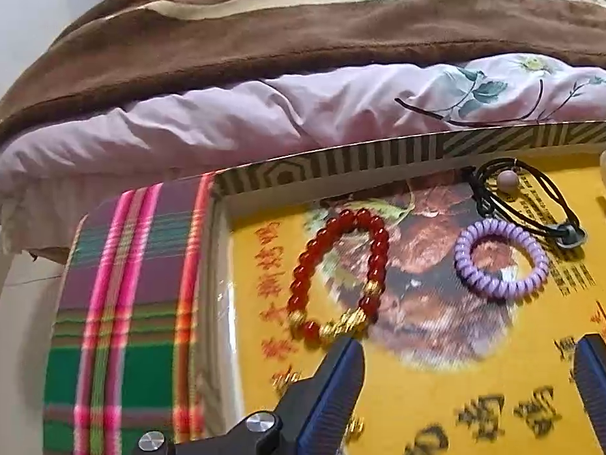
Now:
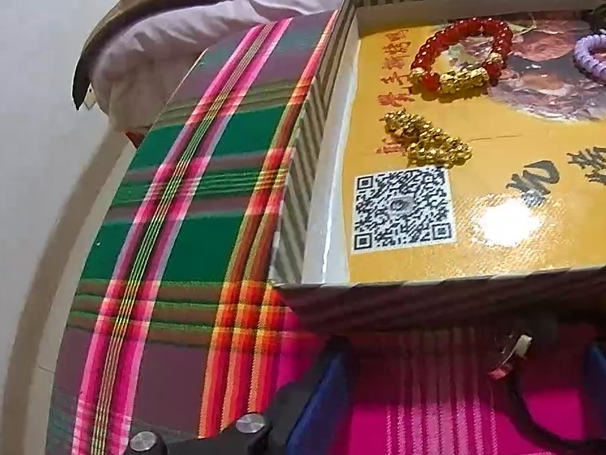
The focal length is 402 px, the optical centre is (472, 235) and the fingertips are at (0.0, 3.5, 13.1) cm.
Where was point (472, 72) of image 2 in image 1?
[350, 319]
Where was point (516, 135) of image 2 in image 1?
[403, 395]
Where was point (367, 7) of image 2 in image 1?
[233, 196]
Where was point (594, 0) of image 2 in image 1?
[478, 154]
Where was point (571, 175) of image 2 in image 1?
[459, 438]
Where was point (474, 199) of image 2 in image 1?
out of view
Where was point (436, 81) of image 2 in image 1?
[316, 333]
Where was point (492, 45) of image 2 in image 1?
[369, 259]
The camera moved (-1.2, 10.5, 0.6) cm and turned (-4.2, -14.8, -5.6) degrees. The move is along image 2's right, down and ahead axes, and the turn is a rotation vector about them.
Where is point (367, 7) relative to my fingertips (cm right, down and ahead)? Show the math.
In image 1: (233, 196)
Lens distortion: too large to triangulate
Depth by eye ~ 23.7 cm
Right of the camera ~ -7.2 cm
Down from the camera ~ -15.7 cm
From the fingertips = (right, down, depth) - fingertips = (-7.2, -15.7, 23.7) - (0.0, 3.5, 13.1) = (-7.2, -19.2, 10.6) cm
Is that point where the fingertips would close? no
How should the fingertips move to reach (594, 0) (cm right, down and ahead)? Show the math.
In image 1: (478, 154)
Lens distortion: too large to triangulate
Depth by eye ~ 25.2 cm
Right of the camera ~ 9.2 cm
Down from the camera ~ -17.6 cm
From the fingertips = (right, down, depth) - fingertips = (9.2, -17.6, 25.2) - (0.0, 3.5, 13.1) = (9.2, -21.1, 12.1) cm
Is that point where the fingertips would close? no
